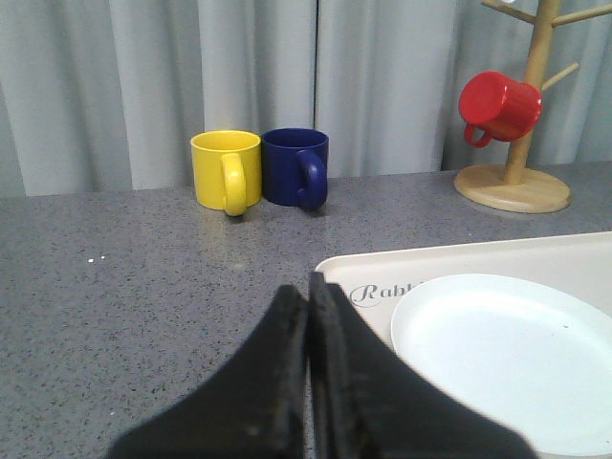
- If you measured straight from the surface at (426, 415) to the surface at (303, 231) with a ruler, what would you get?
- 48.6 centimetres.
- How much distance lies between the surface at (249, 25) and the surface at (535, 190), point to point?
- 43.9 centimetres.
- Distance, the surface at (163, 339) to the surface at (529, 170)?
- 57.4 centimetres.
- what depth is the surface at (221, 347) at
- 37.2 centimetres.
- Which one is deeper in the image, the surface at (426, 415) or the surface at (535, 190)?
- The surface at (535, 190).
